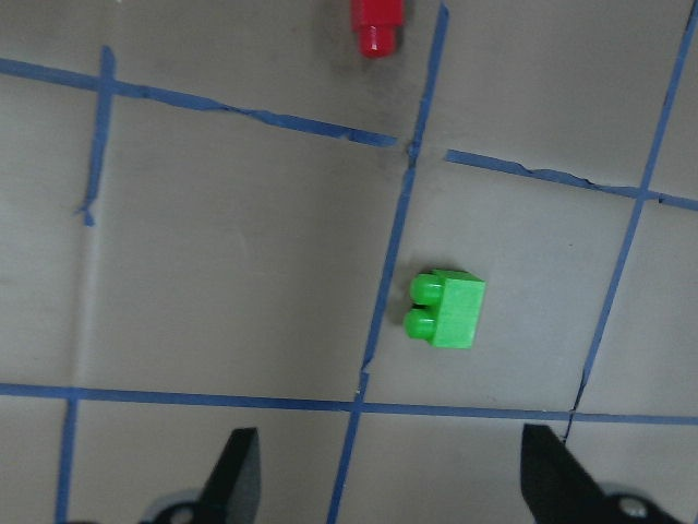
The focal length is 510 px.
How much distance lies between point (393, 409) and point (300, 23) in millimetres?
344

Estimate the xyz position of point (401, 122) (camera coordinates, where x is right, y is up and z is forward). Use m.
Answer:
(0.041, 0.113, 0.413)

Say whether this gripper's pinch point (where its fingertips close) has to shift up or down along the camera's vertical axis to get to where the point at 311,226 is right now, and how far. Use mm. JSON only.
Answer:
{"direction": "up", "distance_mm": 87}

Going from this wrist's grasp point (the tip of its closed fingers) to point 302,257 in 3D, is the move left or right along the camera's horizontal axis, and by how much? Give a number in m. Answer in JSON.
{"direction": "left", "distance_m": 0.052}

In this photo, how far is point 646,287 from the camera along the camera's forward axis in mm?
515

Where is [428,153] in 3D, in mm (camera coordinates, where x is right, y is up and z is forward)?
(64, 91, 425)

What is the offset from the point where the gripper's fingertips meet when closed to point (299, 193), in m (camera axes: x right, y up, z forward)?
(-0.054, 0.113, 0.248)

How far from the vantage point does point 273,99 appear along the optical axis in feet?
1.265

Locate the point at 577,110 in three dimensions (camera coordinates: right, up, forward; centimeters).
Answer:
(19.9, 13.3, 44.6)

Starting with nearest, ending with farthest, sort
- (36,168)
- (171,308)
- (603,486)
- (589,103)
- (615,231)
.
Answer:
(36,168)
(171,308)
(589,103)
(615,231)
(603,486)

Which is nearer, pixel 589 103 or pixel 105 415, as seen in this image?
pixel 105 415

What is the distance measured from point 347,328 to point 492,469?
23.4 cm

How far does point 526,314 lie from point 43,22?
0.457 metres

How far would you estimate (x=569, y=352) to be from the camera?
51.3cm

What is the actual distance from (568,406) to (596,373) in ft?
0.146

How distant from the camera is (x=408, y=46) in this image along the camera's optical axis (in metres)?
0.399

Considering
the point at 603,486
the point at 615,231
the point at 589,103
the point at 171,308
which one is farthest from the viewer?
the point at 603,486

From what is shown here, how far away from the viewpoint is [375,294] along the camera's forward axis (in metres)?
0.447

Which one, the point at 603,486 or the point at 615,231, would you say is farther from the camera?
the point at 603,486

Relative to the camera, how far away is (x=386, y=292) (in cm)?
44.9

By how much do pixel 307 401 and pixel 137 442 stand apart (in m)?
0.147

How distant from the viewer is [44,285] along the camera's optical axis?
0.381 metres

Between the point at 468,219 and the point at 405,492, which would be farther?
the point at 405,492

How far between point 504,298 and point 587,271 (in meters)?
0.090

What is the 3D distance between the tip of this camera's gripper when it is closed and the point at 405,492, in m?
0.394

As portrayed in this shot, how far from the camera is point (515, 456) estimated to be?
53.3 cm

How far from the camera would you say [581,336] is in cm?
51.2
